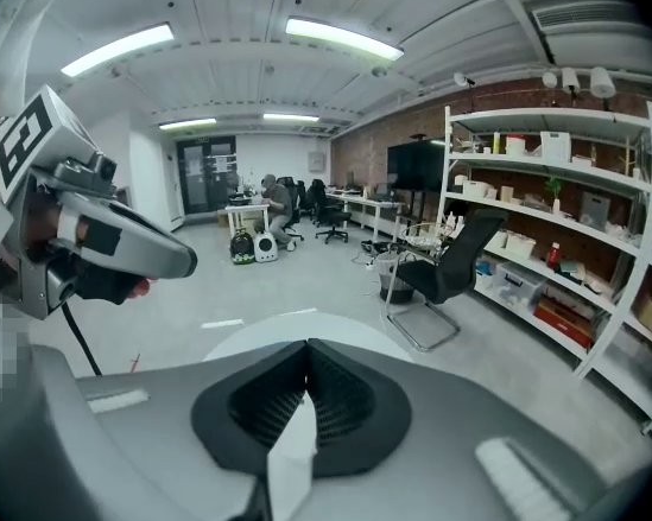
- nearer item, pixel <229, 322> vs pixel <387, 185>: pixel <229, 322>
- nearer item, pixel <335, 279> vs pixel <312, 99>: pixel <335, 279>
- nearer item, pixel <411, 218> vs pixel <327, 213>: pixel <411, 218>
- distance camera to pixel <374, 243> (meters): 2.63
